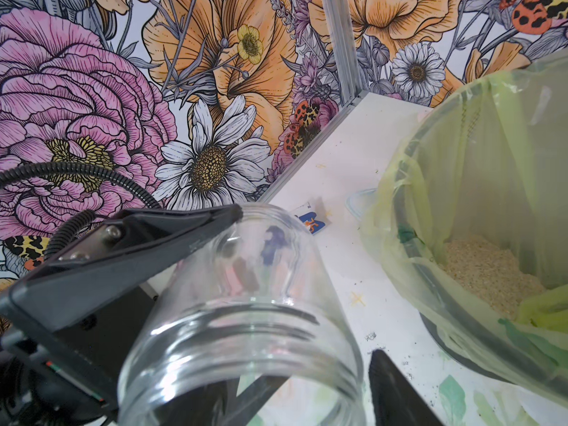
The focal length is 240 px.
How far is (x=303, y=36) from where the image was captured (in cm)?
54.2

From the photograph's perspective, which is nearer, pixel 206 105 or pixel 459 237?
pixel 459 237

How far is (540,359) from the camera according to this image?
0.339 feet

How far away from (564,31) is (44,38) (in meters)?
0.690

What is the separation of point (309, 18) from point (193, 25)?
259 millimetres

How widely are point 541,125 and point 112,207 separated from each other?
599 millimetres

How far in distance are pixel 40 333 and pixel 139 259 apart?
5.0 cm

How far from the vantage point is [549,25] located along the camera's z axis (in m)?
0.325

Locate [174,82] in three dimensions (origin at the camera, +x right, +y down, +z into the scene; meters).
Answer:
(-0.185, -0.207, 0.434)

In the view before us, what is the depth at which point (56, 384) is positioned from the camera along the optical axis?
115 mm

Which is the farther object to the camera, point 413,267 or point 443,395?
point 443,395

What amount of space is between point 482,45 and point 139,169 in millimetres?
636

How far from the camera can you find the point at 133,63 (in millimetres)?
393

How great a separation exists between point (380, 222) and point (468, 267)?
239mm

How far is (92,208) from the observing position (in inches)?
17.50

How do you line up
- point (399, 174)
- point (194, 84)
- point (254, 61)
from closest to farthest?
point (399, 174) → point (194, 84) → point (254, 61)

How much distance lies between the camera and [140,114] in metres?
0.426

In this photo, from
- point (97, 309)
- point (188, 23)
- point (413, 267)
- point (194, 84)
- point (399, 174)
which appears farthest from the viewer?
point (194, 84)

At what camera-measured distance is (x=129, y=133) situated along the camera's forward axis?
428 mm

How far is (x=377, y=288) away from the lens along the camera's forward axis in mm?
398

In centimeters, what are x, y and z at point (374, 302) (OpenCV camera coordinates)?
(15.4, 14.2, 39.0)

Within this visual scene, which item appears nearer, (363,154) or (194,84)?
(194,84)

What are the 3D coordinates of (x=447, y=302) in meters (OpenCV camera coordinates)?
(0.094, 0.048, 0.129)
